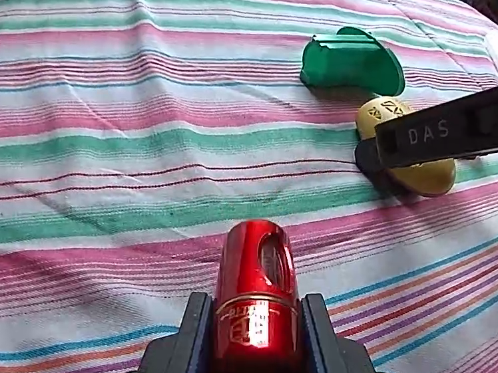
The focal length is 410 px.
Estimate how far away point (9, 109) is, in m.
0.18
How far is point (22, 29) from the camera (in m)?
0.23
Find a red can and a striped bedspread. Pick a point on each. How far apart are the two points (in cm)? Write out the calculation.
Red can: pixel (258, 361), depth: about 9.5 cm
Striped bedspread: pixel (70, 133), depth: about 17.9 cm
Difference in the image plane: about 11.3 cm
Depth difference = 17.9 - 9.5 = 8.4 cm
Distance = sqrt(difference in the image plane^2 + depth difference^2) = sqrt(11.3^2 + 8.4^2) = 14.1 cm
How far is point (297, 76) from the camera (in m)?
0.27
